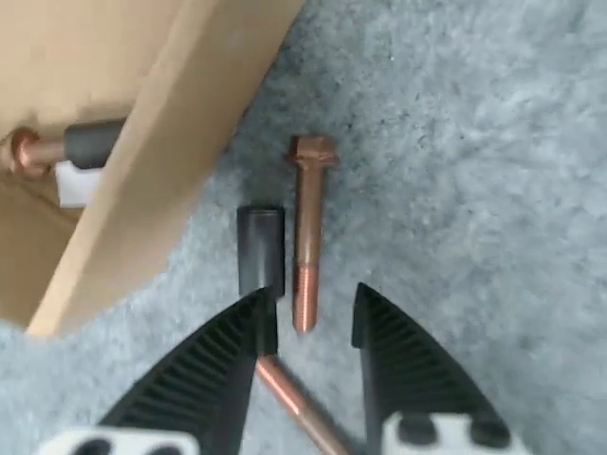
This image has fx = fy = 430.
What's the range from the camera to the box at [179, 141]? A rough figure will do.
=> About 117 millimetres
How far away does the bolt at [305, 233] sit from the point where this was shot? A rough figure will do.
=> About 157 millimetres
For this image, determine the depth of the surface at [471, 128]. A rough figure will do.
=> About 151 millimetres
